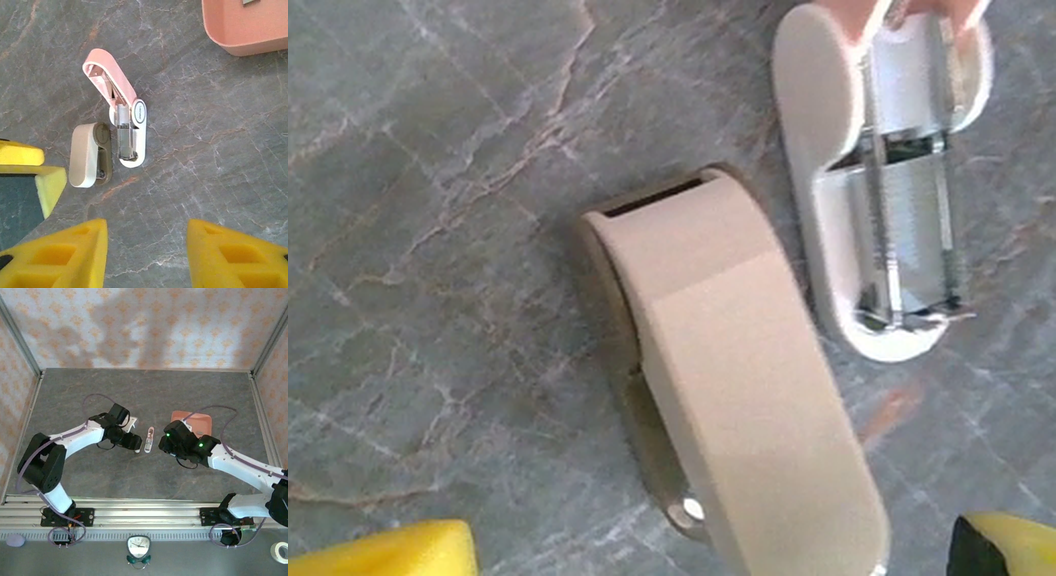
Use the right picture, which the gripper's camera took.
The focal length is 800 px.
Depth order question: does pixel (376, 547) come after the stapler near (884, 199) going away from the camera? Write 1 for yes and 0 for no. 0
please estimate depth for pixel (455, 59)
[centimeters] 12.5 centimeters
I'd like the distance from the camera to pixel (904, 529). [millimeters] 165 millimeters
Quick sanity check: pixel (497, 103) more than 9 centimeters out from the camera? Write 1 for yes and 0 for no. 1
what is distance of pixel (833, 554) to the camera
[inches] 4.4 inches
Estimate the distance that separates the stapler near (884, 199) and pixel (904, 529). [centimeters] 7.4 centimeters
